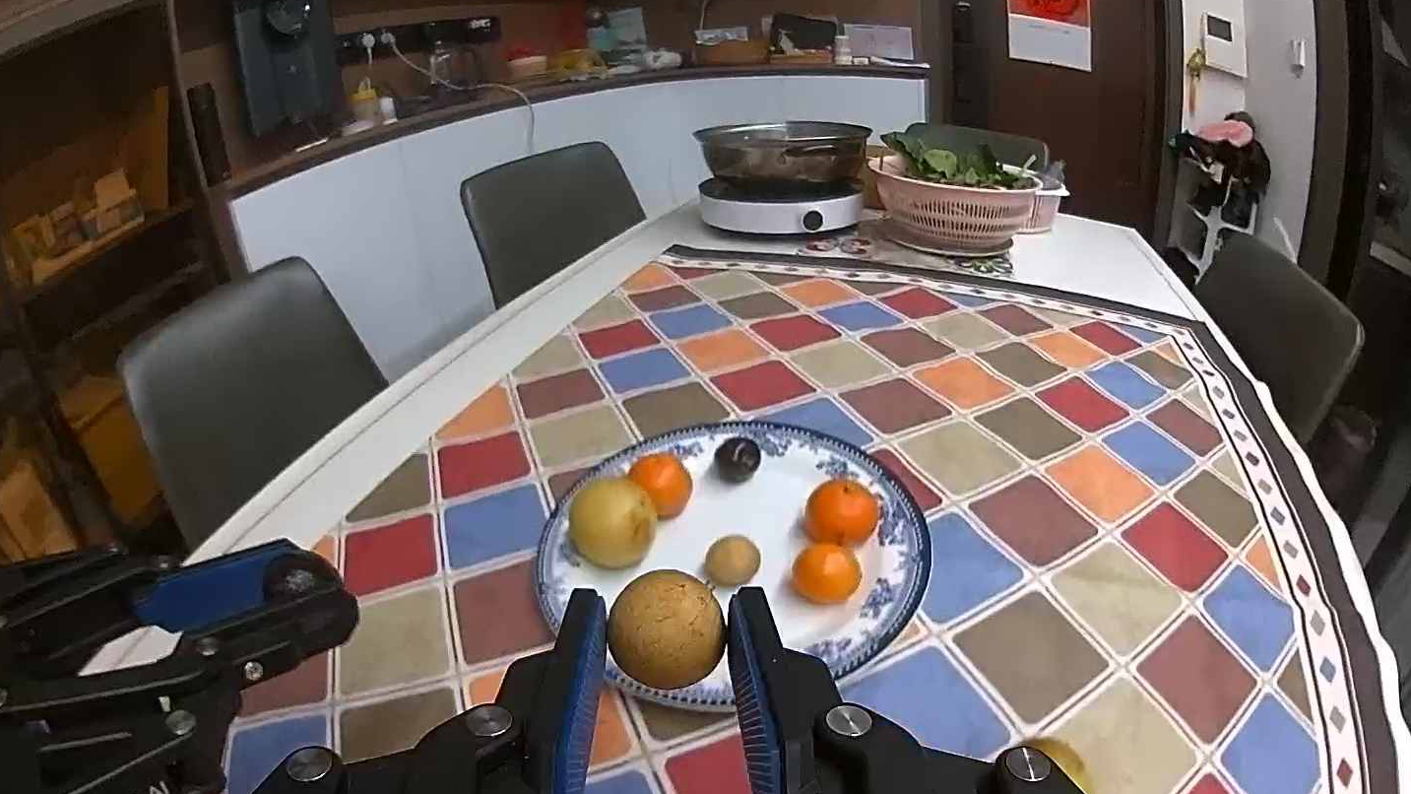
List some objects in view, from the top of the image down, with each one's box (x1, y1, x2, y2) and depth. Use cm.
1. metal pot: [694, 121, 872, 183], 69.1 cm
2. black chair: [909, 122, 1049, 171], 106.8 cm
3. green leafy vegetable: [882, 125, 1035, 190], 74.4 cm
4. black chair: [461, 142, 645, 307], 93.3 cm
5. pink plastic basket: [869, 154, 1037, 254], 68.3 cm
6. white induction cooker: [699, 177, 864, 235], 75.9 cm
7. black chair: [119, 258, 387, 547], 69.4 cm
8. blue and white plate: [535, 420, 931, 710], 30.5 cm
9. dark purple fruit: [714, 436, 761, 484], 37.8 cm
10. orange tangerine: [628, 451, 693, 519], 35.5 cm
11. orange tangerine: [803, 479, 879, 546], 31.7 cm

